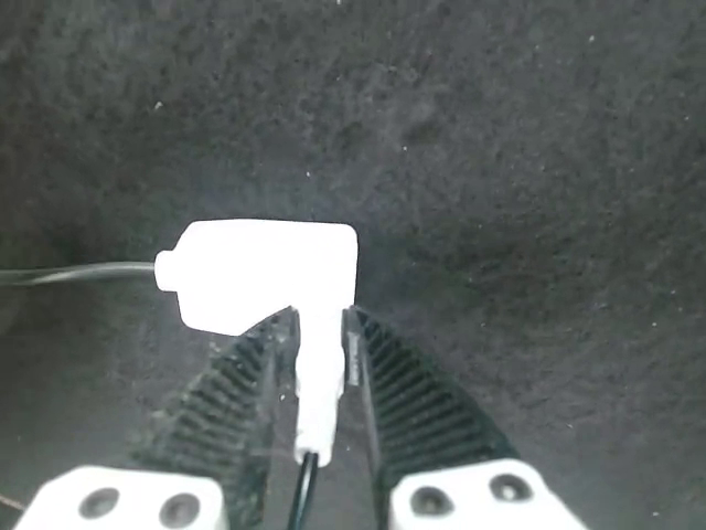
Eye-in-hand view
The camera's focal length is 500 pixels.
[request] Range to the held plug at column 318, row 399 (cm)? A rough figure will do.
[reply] That's 12 centimetres.
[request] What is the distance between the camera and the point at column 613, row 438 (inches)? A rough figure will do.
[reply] 7 inches from the camera.
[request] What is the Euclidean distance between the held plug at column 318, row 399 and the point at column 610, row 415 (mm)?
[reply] Estimated: 109 millimetres.
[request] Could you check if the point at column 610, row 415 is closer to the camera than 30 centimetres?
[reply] yes
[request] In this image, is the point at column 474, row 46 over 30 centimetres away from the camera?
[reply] no
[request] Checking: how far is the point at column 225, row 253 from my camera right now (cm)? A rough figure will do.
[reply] 13 centimetres from the camera.
